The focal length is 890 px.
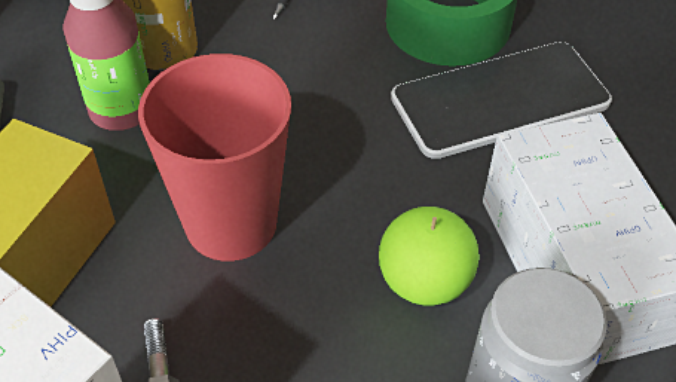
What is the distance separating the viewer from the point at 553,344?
1.459 feet

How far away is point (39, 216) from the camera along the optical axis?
52.1 centimetres

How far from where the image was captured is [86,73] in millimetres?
622

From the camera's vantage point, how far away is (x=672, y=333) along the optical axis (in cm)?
54.1

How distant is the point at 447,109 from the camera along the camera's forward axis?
67.0 centimetres

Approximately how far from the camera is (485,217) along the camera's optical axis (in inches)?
24.26

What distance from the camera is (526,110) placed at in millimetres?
669

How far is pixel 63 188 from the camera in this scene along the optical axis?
0.534 metres

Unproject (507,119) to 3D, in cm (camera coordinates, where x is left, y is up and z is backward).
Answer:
(-12.5, 5.3, -66.3)

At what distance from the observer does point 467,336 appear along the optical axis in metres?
0.557
